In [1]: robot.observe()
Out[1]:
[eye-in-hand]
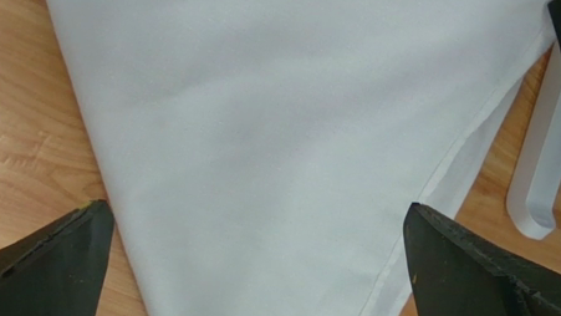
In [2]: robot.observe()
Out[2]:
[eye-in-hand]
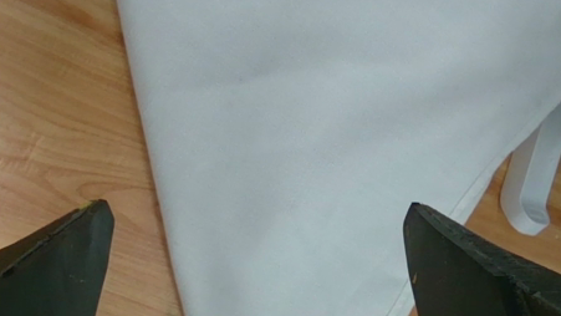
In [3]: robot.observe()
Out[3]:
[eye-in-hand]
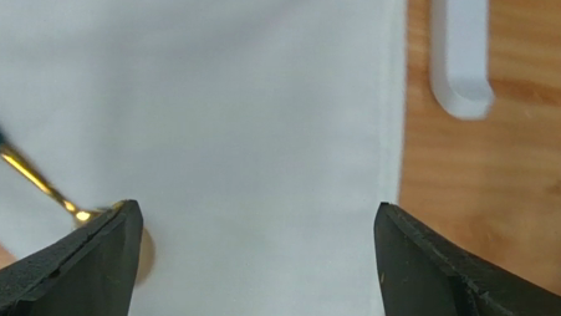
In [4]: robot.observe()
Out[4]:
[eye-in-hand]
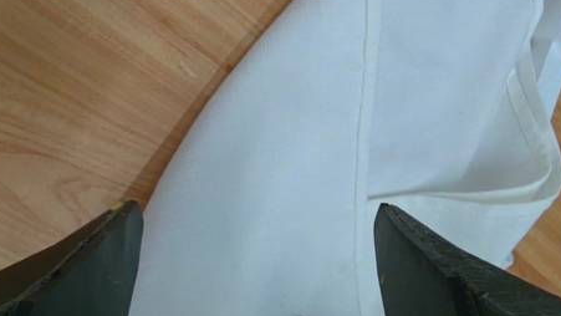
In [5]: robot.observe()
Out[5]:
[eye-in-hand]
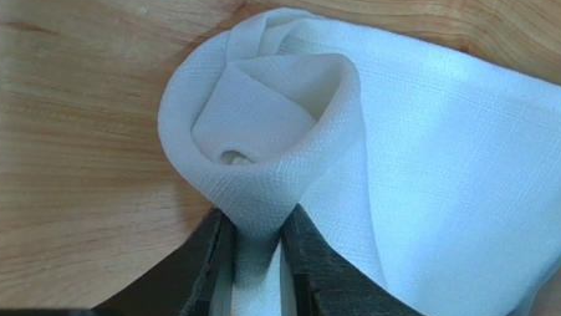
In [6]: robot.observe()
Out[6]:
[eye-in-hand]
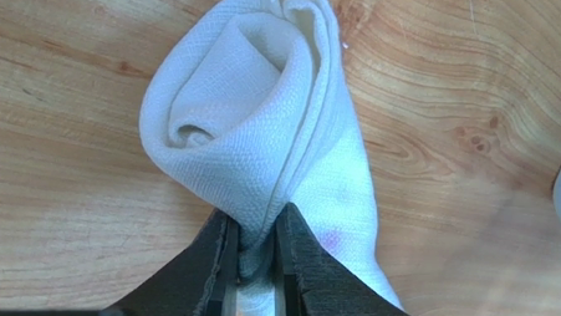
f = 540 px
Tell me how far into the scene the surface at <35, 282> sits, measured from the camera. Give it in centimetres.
Roughly 15.1 centimetres from the viewpoint.

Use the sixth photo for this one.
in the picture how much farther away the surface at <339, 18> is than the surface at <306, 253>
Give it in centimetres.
By about 6.0 centimetres.

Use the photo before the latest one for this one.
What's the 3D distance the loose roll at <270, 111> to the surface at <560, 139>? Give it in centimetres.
About 12.5 centimetres apart.

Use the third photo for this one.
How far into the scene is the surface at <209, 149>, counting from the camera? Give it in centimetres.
The camera is 30.7 centimetres from the surface at <209, 149>.

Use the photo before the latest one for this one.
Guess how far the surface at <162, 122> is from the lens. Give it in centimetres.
Maybe 14.5 centimetres.

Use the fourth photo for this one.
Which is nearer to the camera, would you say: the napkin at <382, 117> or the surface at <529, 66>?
The napkin at <382, 117> is closest.

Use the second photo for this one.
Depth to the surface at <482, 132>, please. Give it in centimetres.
That's 40.4 centimetres.

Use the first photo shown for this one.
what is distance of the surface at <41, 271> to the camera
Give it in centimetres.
10.0 centimetres or so.

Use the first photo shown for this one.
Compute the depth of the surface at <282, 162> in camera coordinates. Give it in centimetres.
Somewhere near 33.6 centimetres.

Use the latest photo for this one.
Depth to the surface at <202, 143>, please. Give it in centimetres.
Roughly 12.5 centimetres.

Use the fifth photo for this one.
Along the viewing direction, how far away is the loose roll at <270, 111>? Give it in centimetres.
Roughly 15.1 centimetres from the viewpoint.

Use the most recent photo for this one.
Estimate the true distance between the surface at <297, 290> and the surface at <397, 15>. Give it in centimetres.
That's roughly 11.7 centimetres.

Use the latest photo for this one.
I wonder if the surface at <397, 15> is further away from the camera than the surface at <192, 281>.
yes

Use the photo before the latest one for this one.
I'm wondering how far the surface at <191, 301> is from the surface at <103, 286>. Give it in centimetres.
Best guess: 9.3 centimetres.

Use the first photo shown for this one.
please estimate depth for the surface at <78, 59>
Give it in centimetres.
Depth: 27.6 centimetres.

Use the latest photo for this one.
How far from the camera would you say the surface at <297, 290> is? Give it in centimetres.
Depth: 8.7 centimetres.

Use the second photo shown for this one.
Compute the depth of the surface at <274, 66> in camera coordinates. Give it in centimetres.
Around 32.2 centimetres.

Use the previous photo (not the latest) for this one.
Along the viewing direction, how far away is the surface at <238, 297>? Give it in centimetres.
Close to 15.4 centimetres.

